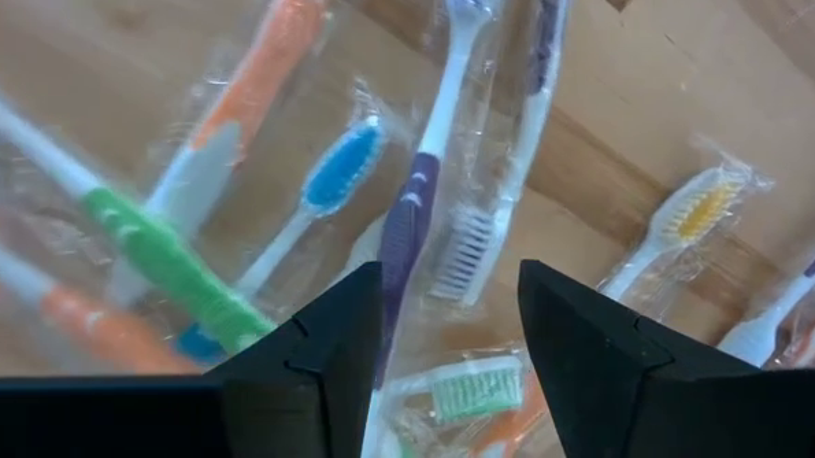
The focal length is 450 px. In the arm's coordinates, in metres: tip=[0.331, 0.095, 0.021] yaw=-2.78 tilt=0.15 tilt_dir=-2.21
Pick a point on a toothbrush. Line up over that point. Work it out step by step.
Toothbrush: pixel (751, 340)
Going straight down, the gripper lands at: (445, 251)
Offset right in the image ≈ 0.119 m
Offset up in the image ≈ -0.045 m
Image right, in the arm's axes = (cos(yaw), sin(yaw)) = (cos(-2.78), sin(-2.78)) = (-0.935, -0.354)
Image up, in the arm's axes = (-sin(yaw), cos(yaw)) = (0.354, -0.935)
Move = offset right × image right + offset up × image up = 0.119 × (-0.935, -0.354) + (-0.045) × (0.354, -0.935) = (-0.127, 0.000) m
Goal = tip + move = (0.331, 0.095) + (-0.127, 0.000) = (0.204, 0.095) m
Length of the move = √((-0.127)² + 0.000²) = 0.127 m
Lined up already (within 0.02 m)? 0.127 ≥ 0.02, so no
